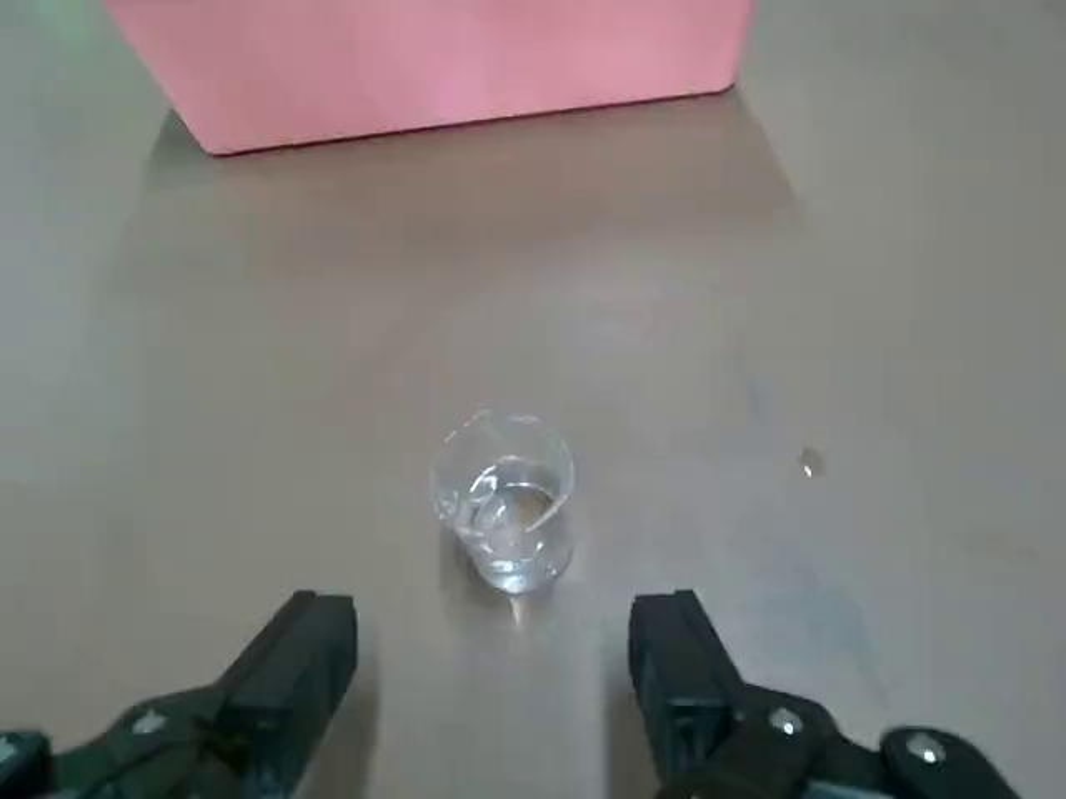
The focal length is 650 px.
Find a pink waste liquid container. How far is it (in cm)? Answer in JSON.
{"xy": [257, 74], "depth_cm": 31.8}
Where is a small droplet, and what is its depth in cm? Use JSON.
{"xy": [811, 461], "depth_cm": 21.8}
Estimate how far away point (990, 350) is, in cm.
23.7
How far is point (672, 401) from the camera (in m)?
0.237
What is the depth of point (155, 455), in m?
0.244
